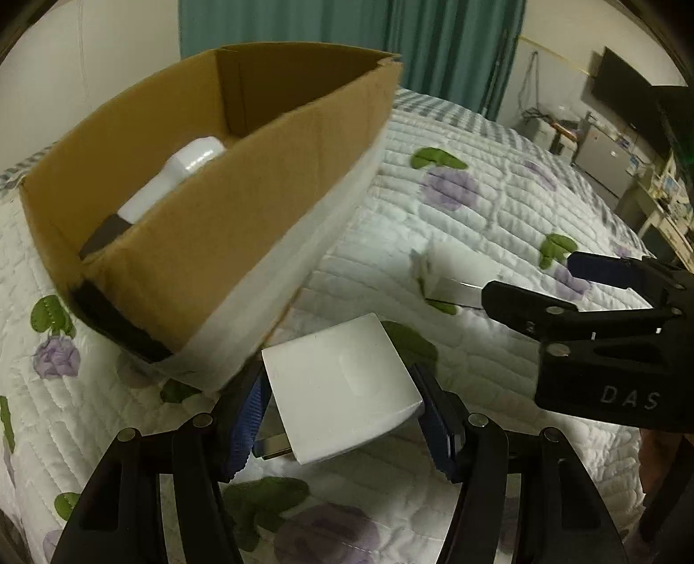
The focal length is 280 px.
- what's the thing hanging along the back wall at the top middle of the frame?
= It's a teal-green curtain.
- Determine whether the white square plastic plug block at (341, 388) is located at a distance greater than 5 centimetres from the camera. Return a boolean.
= true
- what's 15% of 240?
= It's 36
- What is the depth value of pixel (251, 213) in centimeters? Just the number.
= 8
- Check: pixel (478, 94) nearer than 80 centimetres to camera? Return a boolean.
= false
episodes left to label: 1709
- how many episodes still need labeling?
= 1709 episodes
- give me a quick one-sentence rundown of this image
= A black gripper holds a small white block over a floral quilted bedspread, next to an open cardboard box with a white and dark object inside, while another black gripper reaches in from the right.
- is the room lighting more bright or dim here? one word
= Dim
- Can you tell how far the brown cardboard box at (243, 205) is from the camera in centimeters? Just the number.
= 8
